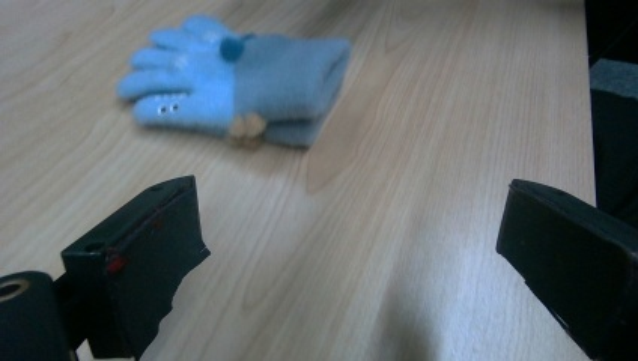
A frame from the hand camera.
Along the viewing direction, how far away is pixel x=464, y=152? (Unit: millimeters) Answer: 173
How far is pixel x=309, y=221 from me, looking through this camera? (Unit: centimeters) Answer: 14.9
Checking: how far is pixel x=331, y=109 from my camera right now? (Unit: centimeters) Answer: 19.3
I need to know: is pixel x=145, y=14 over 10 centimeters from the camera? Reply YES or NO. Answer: YES
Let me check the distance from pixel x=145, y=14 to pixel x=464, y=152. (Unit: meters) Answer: 0.259
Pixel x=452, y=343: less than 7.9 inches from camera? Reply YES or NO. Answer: YES
